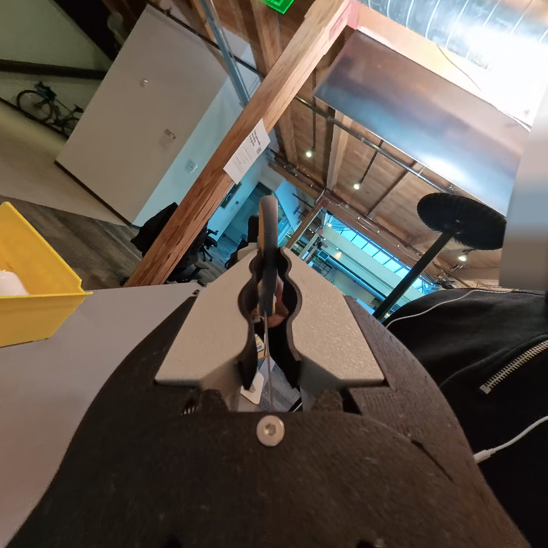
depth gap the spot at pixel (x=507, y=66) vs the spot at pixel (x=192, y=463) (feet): 3
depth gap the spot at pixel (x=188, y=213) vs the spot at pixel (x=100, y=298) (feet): 3
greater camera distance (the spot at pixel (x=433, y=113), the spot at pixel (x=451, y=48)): spot at pixel (x=433, y=113)
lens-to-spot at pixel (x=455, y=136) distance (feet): 5
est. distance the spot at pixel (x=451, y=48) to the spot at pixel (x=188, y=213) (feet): 6
